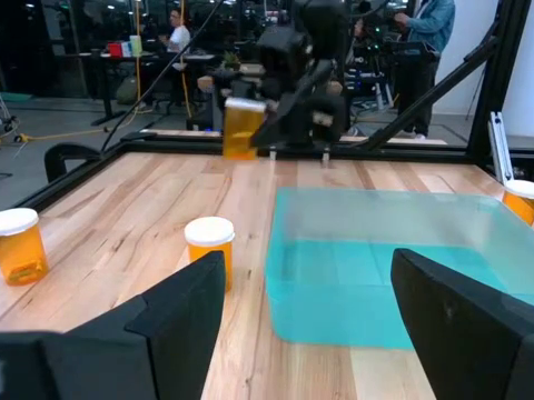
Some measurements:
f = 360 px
How far is it from the fingertips to the white cap at column 8, row 222 (inches)? Round it.

Around 13in.

